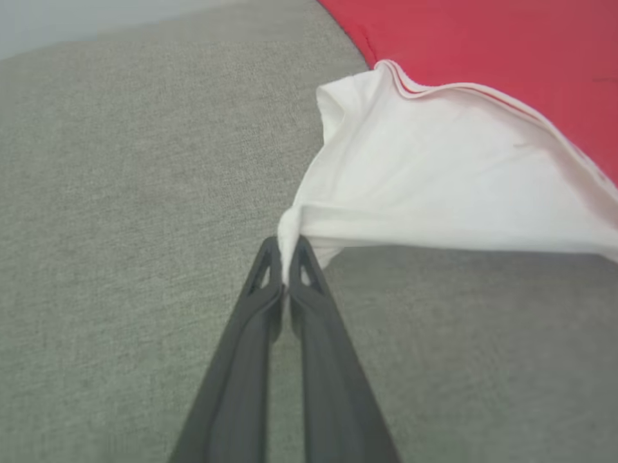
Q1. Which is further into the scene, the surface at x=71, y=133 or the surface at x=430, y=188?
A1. The surface at x=71, y=133

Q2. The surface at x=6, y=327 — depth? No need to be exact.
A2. 0.14 meters

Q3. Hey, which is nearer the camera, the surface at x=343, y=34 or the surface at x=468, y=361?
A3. The surface at x=468, y=361

